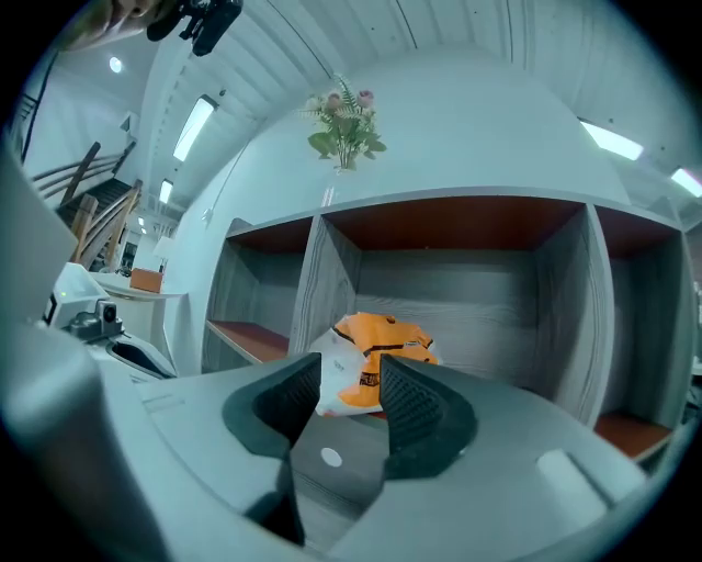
Range to the point at 348,273?

275 millimeters

Range to the point at 265,343?

279 millimeters

Range to the point at 392,146?

355 millimeters

Range to the point at 363,322?

144 millimeters

Range to the point at 231,164?

1192 millimeters

Range to the point at 289,234?

283 millimeters

